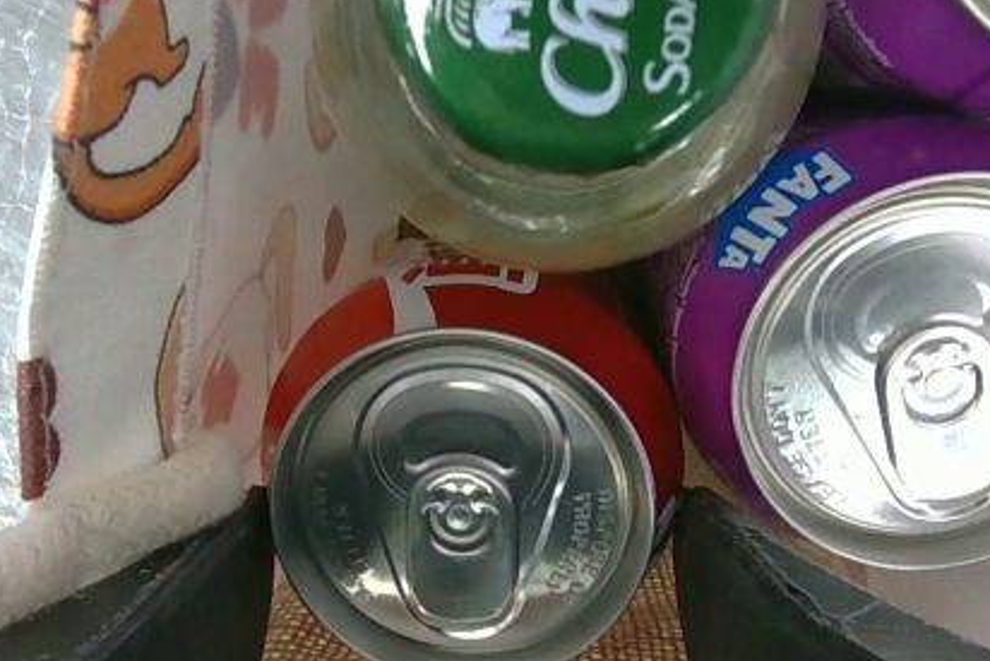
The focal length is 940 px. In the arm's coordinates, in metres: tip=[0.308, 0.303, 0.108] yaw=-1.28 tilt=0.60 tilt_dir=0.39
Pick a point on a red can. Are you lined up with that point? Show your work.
Red can: pixel (474, 453)
Spot straight below the gripper: (471, 520)
Error right in the image ≈ 0.002 m
Error up in the image ≈ 0.018 m
Image right, in the arm's axes = (cos(yaw), sin(yaw)) = (cos(-1.28), sin(-1.28)) = (0.287, -0.958)
Image up, in the arm's axes = (-sin(yaw), cos(yaw)) = (0.958, 0.287)
Move = error right × image right + error up × image up = 0.002 × (0.287, -0.958) + 0.018 × (0.958, 0.287) = (0.018, 0.003) m
New position = tip + move = (0.308, 0.303) + (0.018, 0.003) = (0.326, 0.306) m
Length of the move = √(0.018² + 0.003²) = 0.018 m
Lined up (within 0.02 m)? 0.018 < 0.02, so yes
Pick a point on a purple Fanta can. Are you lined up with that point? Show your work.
Purple Fanta can: pixel (911, 332)
Spot straight below the gripper: (471, 520)
Error right in the image ≈ 0.060 m
Error up in the image ≈ 0.033 m
Image right, in the arm's axes = (cos(yaw), sin(yaw)) = (cos(-1.28), sin(-1.28)) = (0.287, -0.958)
Image up, in the arm's axes = (-sin(yaw), cos(yaw)) = (0.958, 0.287)
Move = error right × image right + error up × image up = 0.060 × (0.287, -0.958) + 0.033 × (0.958, 0.287) = (0.049, -0.048) m
New position = tip + move = (0.308, 0.303) + (0.049, -0.048) = (0.357, 0.255) m
Length of the move = √(0.049² + (-0.048)²) = 0.069 m
Lined up (within 0.02 m)? 0.069 ≥ 0.02, so no
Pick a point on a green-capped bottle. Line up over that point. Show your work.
Green-capped bottle: pixel (565, 25)
Spot straight below the gripper: (471, 520)
Error right in the image ≈ 0.012 m
Error up in the image ≈ 0.069 m
Image right, in the arm's axes = (cos(yaw), sin(yaw)) = (cos(-1.28), sin(-1.28)) = (0.287, -0.958)
Image up, in the arm's axes = (-sin(yaw), cos(yaw)) = (0.958, 0.287)
Move = error right × image right + error up × image up = 0.012 × (0.287, -0.958) + 0.069 × (0.958, 0.287) = (0.070, 0.008) m
New position = tip + move = (0.308, 0.303) + (0.070, 0.008) = (0.378, 0.311) m
Length of the move = √(0.070² + 0.008²) = 0.070 m
Lined up already (within 0.02 m)? 0.070 ≥ 0.02, so no
